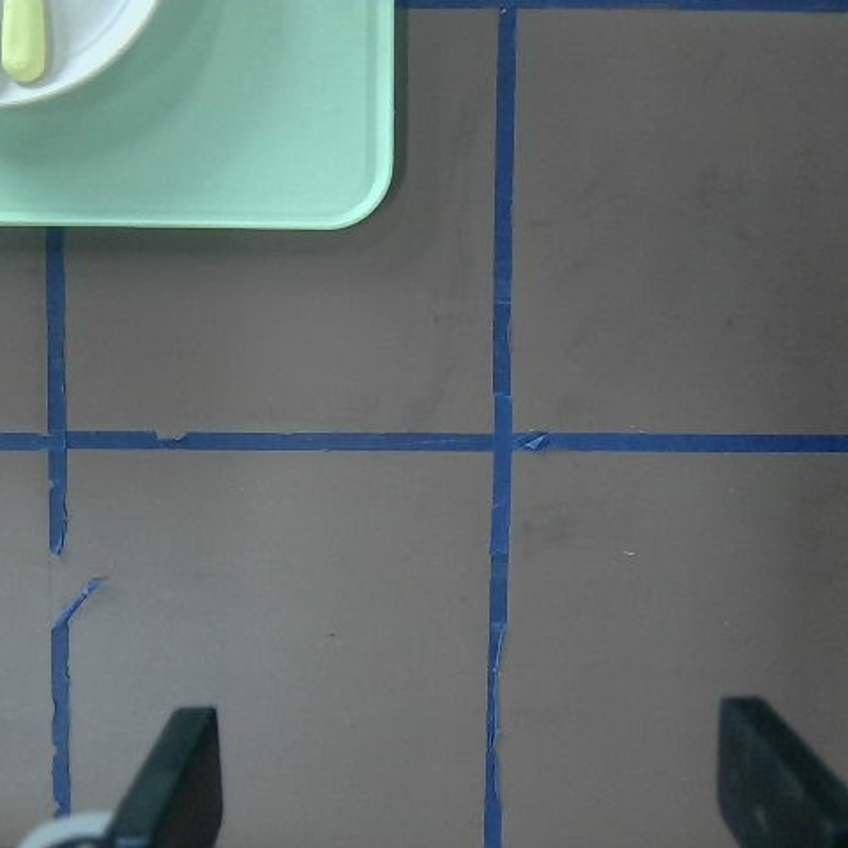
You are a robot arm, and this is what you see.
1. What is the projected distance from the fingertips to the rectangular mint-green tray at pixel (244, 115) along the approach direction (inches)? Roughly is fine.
~11 inches
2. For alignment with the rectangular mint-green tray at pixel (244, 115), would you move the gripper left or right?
left
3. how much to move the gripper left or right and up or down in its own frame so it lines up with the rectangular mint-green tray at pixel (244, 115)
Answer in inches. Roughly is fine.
4 inches to the left and 8 inches up
